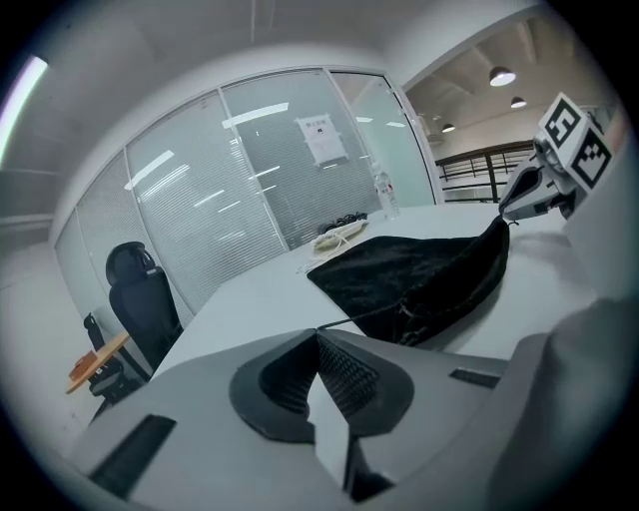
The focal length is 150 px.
How much distance lies between the bag seen at column 418, row 269 and point column 268, row 332, point to point in centimeters? Answer in a sentence. distance from the bag seen at column 418, row 269 to point column 268, row 332 is roughly 26.7 centimeters
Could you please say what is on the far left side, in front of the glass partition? A black office chair
From point column 214, row 308, how far is point column 280, row 341 in centimeters? Answer in a sentence. Taking depth into account, point column 214, row 308 and point column 280, row 341 are 49.4 centimeters apart.
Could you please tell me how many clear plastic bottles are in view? There is one clear plastic bottle.
Is point column 280, row 341 more than 4 centimeters from where the picture was taken? Return a boolean. True
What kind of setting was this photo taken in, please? An indoor office-like room
Please report the distance between the lens and point column 379, row 149. I need it in centimeters. Answer in a sentence. From the viewpoint of this photo, point column 379, row 149 is 157.6 centimeters away.
